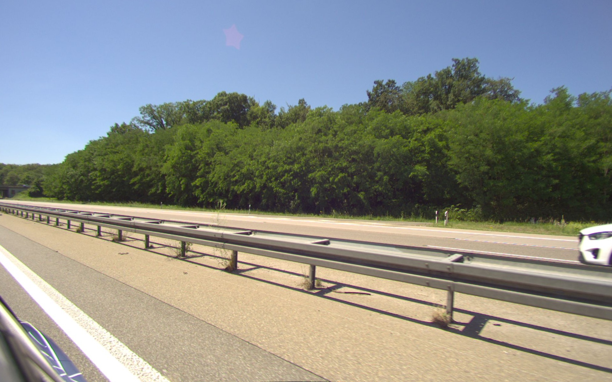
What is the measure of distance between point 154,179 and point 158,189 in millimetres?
4421

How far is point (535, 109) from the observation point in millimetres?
35673

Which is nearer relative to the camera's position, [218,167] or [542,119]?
[542,119]

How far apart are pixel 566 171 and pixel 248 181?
3647 centimetres

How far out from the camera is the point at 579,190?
1316 inches

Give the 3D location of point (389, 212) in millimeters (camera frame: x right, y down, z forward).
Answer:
(10631, 2623, 38176)

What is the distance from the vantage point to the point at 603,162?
3795 centimetres

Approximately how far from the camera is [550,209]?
1339 inches

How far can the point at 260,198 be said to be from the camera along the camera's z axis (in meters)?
45.7

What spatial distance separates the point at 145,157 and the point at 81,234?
55.6m

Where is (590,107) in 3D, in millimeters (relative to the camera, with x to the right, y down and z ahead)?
(30751, -8548, 33851)

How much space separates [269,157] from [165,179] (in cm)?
3032

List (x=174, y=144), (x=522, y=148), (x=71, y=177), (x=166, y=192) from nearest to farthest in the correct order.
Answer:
(x=522, y=148)
(x=166, y=192)
(x=174, y=144)
(x=71, y=177)

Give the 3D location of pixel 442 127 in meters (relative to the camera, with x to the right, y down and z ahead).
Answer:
(17.91, -7.73, 40.22)

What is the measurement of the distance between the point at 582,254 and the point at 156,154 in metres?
65.8

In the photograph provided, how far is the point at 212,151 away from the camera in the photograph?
2000 inches

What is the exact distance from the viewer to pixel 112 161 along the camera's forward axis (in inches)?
2626

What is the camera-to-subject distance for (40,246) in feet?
29.9

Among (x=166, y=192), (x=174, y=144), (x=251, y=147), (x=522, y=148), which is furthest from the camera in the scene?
(x=174, y=144)

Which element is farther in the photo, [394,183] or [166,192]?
[166,192]

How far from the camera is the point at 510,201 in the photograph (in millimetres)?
32448

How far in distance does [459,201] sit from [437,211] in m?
2.53

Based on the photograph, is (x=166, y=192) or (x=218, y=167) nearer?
(x=218, y=167)
